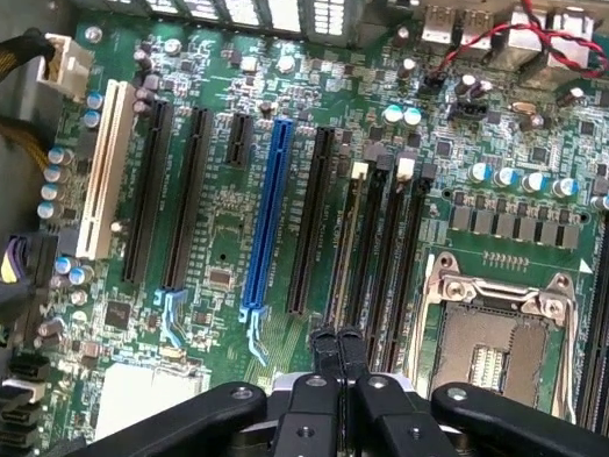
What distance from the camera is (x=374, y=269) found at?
0.725 feet

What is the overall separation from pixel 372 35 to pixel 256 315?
0.147m

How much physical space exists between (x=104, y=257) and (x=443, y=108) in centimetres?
18.1

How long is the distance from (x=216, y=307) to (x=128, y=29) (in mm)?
147

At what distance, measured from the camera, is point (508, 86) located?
8.69 inches

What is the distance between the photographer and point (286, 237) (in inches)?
8.82

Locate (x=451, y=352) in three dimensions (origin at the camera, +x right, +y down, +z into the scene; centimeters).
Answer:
(7.0, 5.9, 21.9)

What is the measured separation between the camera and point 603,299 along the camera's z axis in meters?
0.212

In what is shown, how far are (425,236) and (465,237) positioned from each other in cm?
1.9

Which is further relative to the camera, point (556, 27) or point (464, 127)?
point (464, 127)

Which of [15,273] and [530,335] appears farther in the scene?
[530,335]

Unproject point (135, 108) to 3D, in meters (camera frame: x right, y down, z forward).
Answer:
(-0.081, -0.057, 0.215)

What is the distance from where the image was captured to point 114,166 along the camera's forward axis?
216 mm

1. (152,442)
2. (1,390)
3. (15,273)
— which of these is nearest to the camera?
(152,442)

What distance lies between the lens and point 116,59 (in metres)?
0.227

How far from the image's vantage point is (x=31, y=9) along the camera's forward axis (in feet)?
0.674

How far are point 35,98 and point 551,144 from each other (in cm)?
25.2

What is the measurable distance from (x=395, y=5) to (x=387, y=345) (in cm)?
15.5

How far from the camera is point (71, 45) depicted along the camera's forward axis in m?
0.206

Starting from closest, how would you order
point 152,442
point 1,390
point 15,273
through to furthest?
point 152,442, point 15,273, point 1,390

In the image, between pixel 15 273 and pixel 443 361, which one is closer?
pixel 15 273

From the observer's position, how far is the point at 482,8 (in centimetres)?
20.1

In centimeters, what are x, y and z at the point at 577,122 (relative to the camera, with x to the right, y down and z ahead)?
(13.2, -5.1, 22.0)
